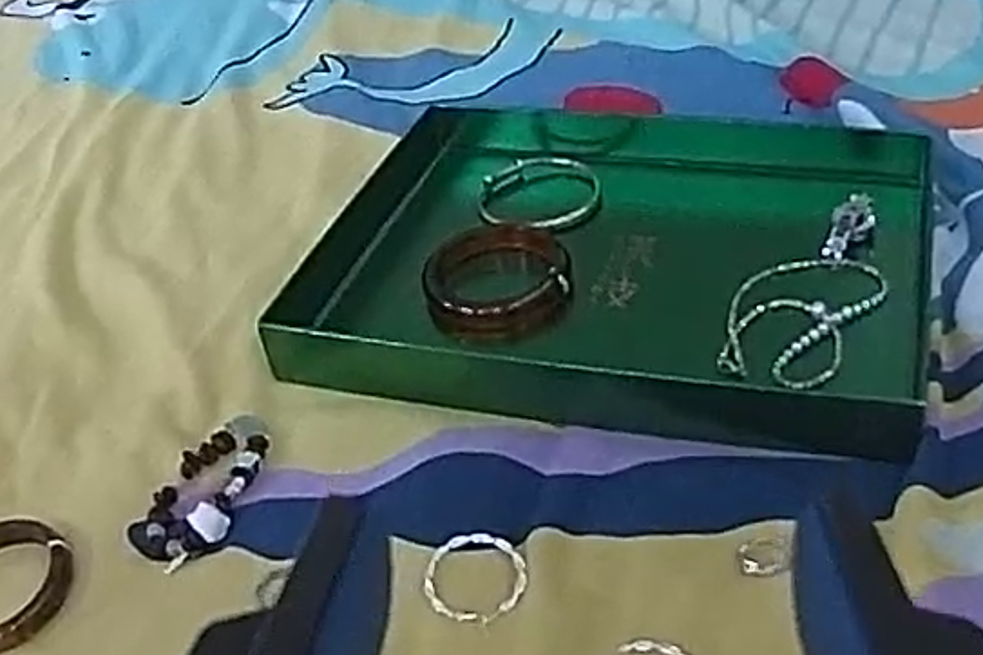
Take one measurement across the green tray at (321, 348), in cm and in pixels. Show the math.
Physical size ≈ 31.0 cm
Edges: (322, 233), (928, 303)
Size in pixels = √((928 - 322)² + (303 - 233)²) = 610 px
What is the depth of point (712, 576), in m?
0.401
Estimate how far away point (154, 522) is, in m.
0.448
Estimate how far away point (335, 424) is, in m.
0.490
